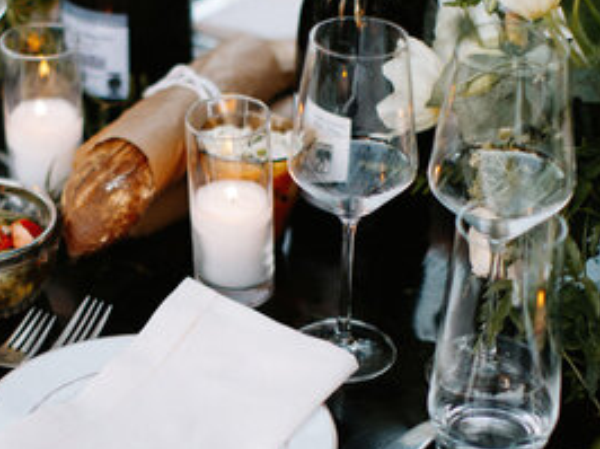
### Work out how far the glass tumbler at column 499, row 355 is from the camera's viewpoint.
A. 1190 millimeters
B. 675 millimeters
A. 1190 millimeters

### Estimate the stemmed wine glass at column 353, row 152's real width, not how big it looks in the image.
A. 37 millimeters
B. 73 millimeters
B. 73 millimeters

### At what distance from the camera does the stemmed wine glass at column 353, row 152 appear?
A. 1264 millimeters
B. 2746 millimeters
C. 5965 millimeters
A. 1264 millimeters

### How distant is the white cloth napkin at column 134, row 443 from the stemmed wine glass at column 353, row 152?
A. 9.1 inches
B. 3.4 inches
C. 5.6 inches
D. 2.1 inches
A. 9.1 inches

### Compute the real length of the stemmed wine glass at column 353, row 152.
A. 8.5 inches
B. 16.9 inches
A. 8.5 inches

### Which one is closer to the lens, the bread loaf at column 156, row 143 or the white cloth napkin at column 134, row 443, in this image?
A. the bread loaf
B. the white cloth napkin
B. the white cloth napkin

